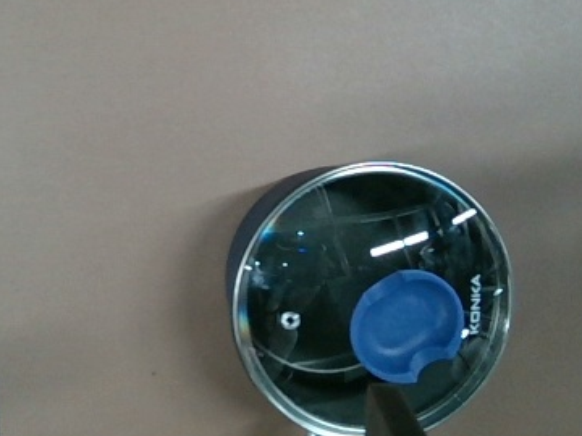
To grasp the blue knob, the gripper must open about 6.3 centimetres.
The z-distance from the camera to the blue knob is 33.4 centimetres.
